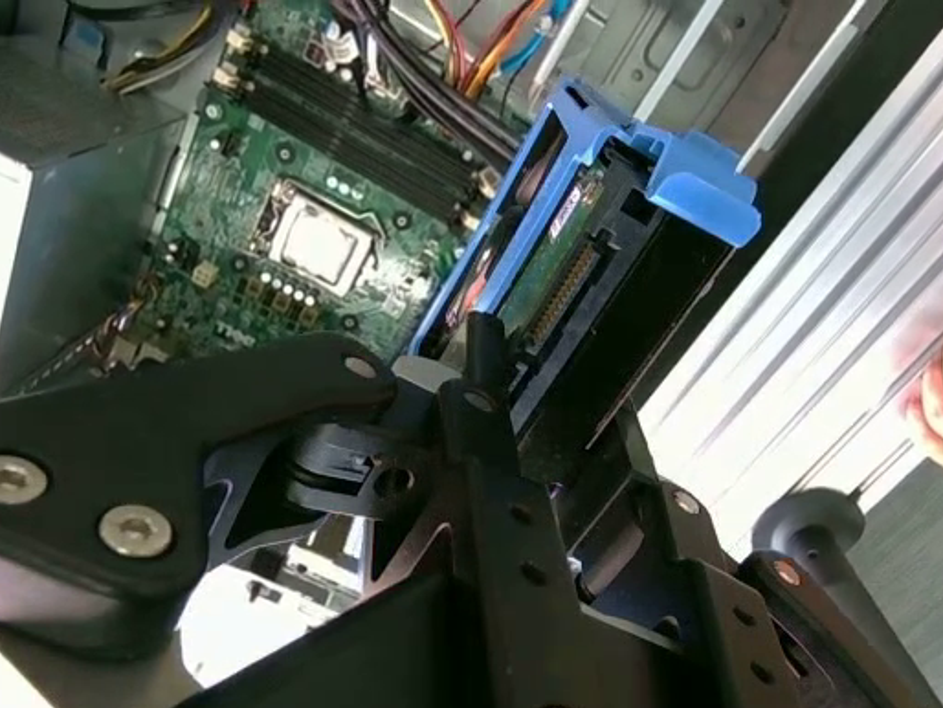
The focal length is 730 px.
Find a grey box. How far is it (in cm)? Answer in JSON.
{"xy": [32, 173], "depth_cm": 28.3}
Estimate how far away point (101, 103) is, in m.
0.365
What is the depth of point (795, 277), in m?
0.448
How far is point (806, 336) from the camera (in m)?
0.467
